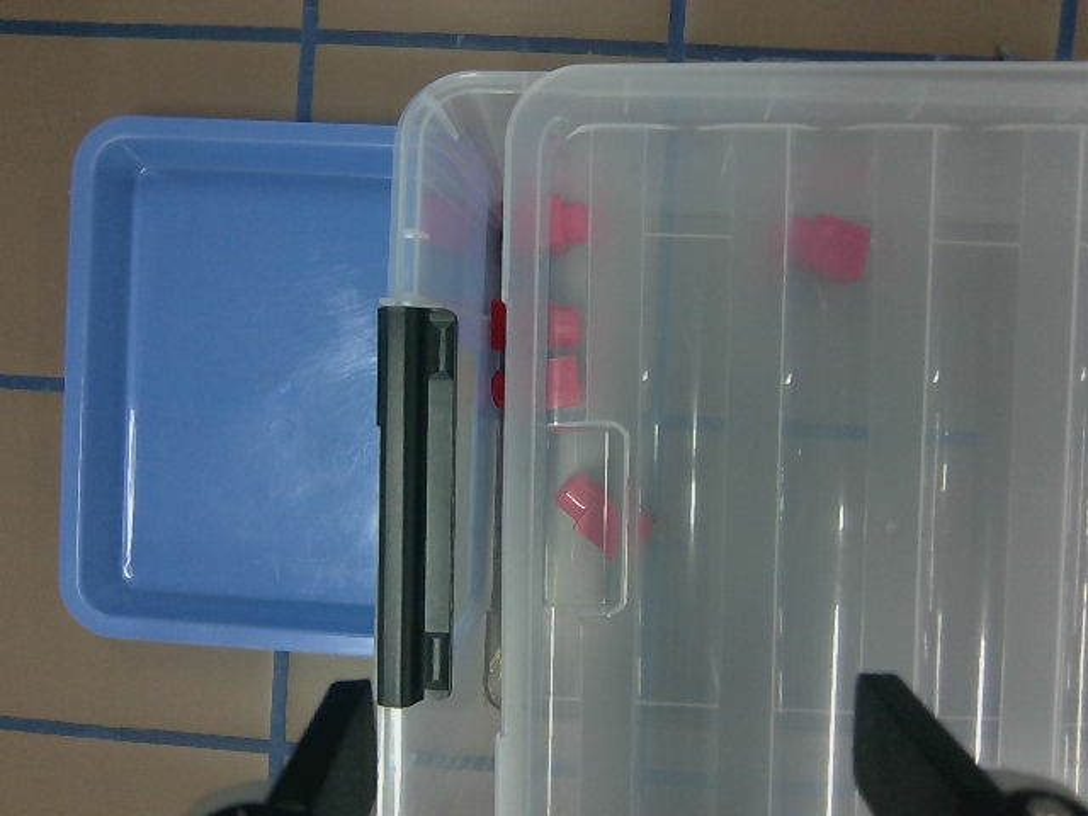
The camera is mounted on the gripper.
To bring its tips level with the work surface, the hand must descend 0.354 m.
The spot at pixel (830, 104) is 0.186 m above the work surface.
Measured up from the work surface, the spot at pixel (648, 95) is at 0.178 m.
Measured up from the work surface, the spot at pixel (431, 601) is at 0.171 m.
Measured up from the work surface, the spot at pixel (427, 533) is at 0.172 m.
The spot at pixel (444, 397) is 0.170 m above the work surface.
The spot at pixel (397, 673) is 0.178 m above the work surface.
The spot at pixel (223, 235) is 0.000 m above the work surface.
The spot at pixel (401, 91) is 0.000 m above the work surface.
